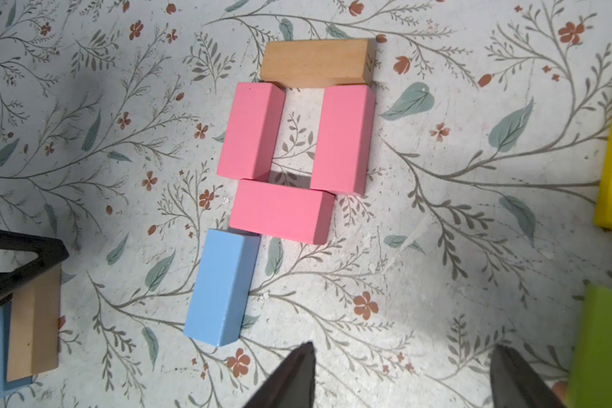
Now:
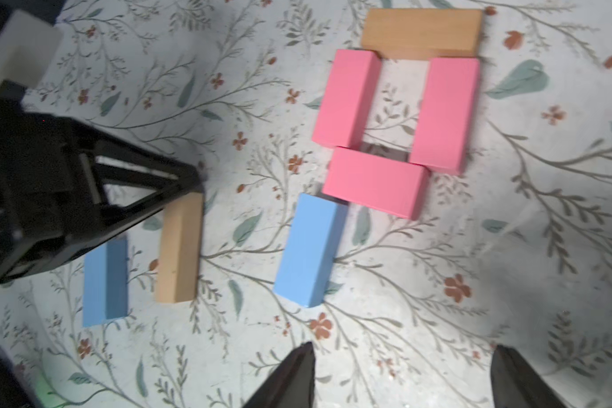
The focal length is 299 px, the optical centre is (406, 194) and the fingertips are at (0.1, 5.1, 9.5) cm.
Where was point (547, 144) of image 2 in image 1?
[436, 159]
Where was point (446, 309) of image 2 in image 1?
[356, 327]
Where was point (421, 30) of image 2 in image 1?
[316, 60]
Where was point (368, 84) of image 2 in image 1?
[270, 115]
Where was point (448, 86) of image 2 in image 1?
[342, 113]
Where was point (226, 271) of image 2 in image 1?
[139, 319]
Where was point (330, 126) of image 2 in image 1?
[235, 159]
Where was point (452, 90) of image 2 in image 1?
[347, 116]
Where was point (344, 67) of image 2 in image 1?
[246, 100]
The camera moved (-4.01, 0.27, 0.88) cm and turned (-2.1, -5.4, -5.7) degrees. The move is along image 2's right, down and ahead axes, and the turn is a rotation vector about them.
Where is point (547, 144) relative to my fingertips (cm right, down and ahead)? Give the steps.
Match in image 1: (436, 159)
Lens distortion: small
Without the rotation = (436, 159) rotated by (2.1, 5.4, 5.7) degrees = (469, 152)
Disparity in x = 469 − 547 = -78 px
Pixels from centre = 469 − 406 = 63 px
Depth = (focal length × move right − pixels from centre × move ahead) ÷ disparity = (299 × (-4.01) − 63 × 0.88) ÷ (-78) = (-1198.99 − 55.44) ÷ (-78) = -1254.43 ÷ (-78) = 16.1 cm
Right of the camera ≈ 7.7 cm
Down from the camera ≈ -2.5 cm
Offset = (right, down, depth) − fingertips = (7.7, -2.5, 16.1) − (0.1, 5.1, 9.5) = (7.6, -7.6, 6.6) cm
Would the fingertips close on that exact spot? no
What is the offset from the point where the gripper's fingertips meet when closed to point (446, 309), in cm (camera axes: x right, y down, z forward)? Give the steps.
Match in image 1: (356, 327)
Lens distortion: small
Without the rotation = (356, 327) rotated by (2.1, 5.4, 5.7) degrees = (373, 308)
Disparity in x = 373 − 446 = -73 px
Pixels from centre = 373 − 406 = -33 px
Depth = (focal length × move right − pixels from centre × move ahead) ÷ disparity = (299 × (-4.01) − (-33) × 0.88) ÷ (-73) = (-1198.99 − (-29.04)) ÷ (-73) = -1169.95 ÷ (-73) = 16.0 cm
Right of the camera ≈ 2.1 cm
Down from the camera ≈ 5.7 cm
Offset = (right, down, depth) − fingertips = (2.1, 5.7, 16.0) − (0.1, 5.1, 9.5) = (2.0, 0.6, 6.5) cm
Would the fingertips close on that exact spot? no
